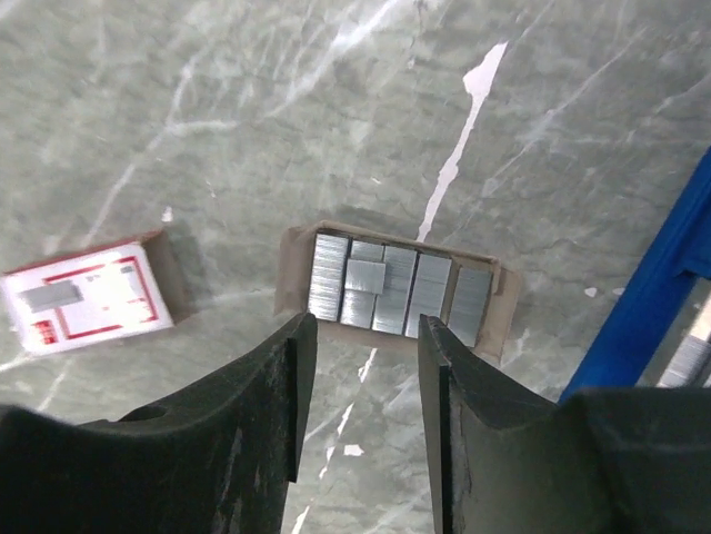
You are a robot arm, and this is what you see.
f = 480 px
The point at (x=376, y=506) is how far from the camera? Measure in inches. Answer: about 8.7 inches
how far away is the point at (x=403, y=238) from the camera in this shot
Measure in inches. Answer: about 7.3 inches
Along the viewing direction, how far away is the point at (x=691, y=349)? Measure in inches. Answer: about 6.1 inches
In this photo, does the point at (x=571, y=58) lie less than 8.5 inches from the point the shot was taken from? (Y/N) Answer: Y
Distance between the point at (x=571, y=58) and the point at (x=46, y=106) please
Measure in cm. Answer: about 20.7 centimeters
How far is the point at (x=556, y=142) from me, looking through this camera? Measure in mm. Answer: about 174 millimeters
